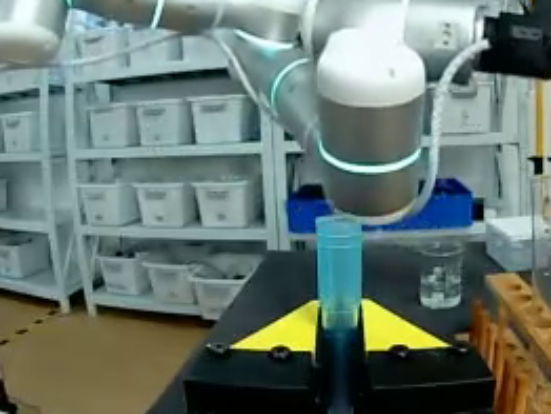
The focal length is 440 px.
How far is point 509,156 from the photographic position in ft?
7.327

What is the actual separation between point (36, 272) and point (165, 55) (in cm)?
180.3

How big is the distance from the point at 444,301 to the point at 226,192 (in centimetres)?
169.7

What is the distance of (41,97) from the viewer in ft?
7.428

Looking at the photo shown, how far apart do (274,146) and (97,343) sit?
1.369 m

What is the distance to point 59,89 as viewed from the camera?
2.529 meters

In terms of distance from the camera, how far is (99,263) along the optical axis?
2.709 m

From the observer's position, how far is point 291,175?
2.496m

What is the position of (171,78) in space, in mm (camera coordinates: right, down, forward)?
(-621, -725, 2464)

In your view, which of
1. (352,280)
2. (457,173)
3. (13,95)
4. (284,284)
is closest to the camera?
(352,280)

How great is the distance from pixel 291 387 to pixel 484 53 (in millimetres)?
412

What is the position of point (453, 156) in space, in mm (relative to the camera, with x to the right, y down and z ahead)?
(1013, -277, 2386)

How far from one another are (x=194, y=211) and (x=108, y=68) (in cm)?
90.6

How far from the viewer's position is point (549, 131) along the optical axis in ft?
7.140

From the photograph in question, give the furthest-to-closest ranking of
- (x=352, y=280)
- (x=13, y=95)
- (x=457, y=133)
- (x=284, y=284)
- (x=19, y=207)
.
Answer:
(x=19, y=207), (x=13, y=95), (x=457, y=133), (x=284, y=284), (x=352, y=280)

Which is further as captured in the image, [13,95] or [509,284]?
[13,95]

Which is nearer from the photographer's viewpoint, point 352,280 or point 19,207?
point 352,280

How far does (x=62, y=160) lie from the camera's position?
2.780 metres

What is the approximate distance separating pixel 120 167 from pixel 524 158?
2.363 m

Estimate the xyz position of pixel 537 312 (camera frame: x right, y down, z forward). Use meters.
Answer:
(0.217, 0.098, 0.324)

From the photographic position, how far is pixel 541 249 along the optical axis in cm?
30.6

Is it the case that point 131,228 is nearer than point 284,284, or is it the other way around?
point 284,284

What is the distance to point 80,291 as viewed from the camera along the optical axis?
2.774 metres
